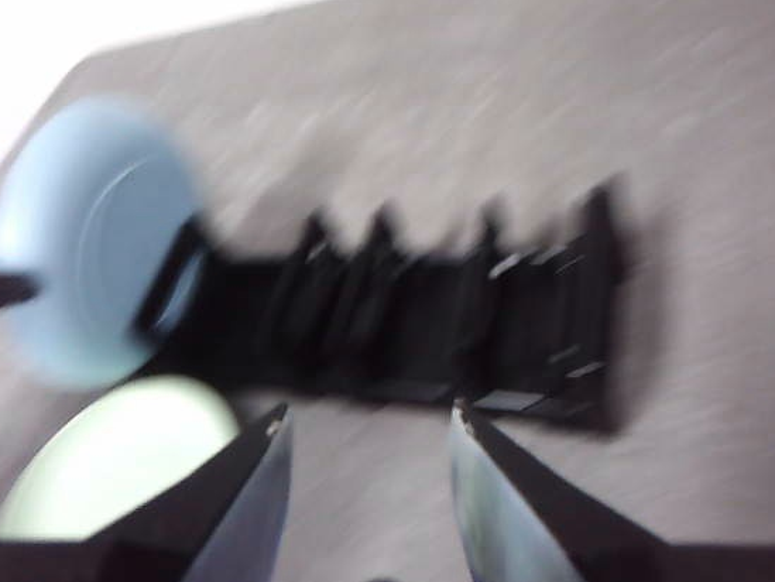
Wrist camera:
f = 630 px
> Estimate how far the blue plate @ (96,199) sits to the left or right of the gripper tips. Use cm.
For the blue plate @ (96,199): 16.5 centimeters to the left.
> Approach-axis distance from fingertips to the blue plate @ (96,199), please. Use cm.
26.3 centimeters or so.
